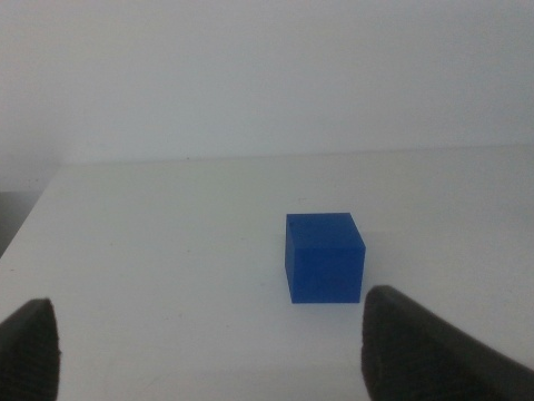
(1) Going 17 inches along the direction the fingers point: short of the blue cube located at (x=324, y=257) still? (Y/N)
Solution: N
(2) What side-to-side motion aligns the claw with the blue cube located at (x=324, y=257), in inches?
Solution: 3.5 inches to the right
